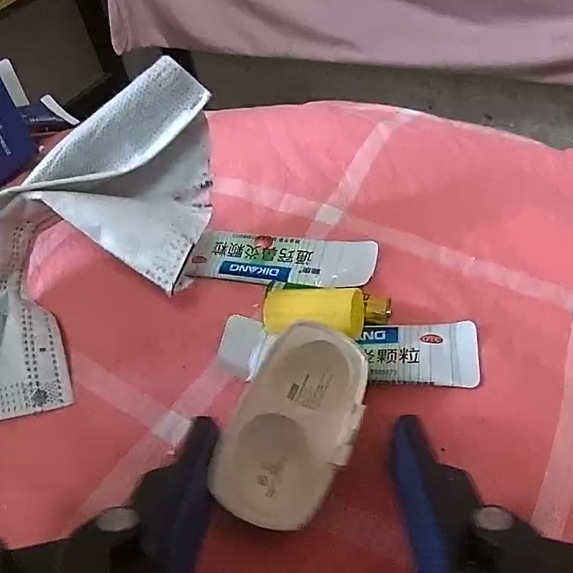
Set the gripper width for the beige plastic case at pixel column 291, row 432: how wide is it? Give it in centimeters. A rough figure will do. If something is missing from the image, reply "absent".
3
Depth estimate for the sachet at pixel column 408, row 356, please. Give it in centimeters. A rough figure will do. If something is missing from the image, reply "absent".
13
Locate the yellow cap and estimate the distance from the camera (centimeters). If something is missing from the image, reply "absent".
column 314, row 308, 14 centimeters
